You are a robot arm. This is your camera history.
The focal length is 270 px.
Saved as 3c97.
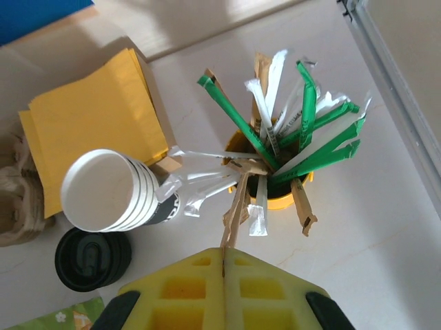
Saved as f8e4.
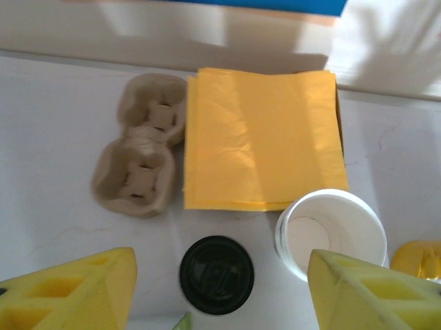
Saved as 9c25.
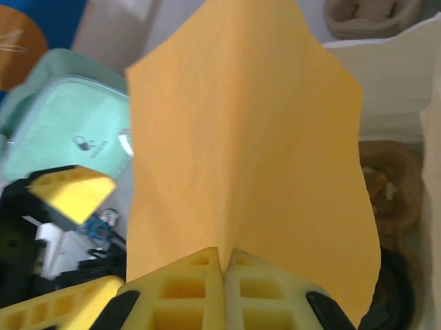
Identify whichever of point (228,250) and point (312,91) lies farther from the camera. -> point (312,91)
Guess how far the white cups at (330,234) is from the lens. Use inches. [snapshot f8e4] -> 13.1
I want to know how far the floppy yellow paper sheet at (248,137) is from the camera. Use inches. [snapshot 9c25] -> 3.6
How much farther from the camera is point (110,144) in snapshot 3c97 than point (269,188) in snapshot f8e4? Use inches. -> 2.3
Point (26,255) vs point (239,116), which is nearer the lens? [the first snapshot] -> point (239,116)
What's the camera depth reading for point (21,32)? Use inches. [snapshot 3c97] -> 16.1
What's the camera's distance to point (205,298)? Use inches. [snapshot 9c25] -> 2.4
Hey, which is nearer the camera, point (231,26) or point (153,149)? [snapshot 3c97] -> point (153,149)
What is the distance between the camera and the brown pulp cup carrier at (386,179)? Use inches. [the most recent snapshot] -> 12.6
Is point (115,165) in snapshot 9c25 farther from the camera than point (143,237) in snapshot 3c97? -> yes
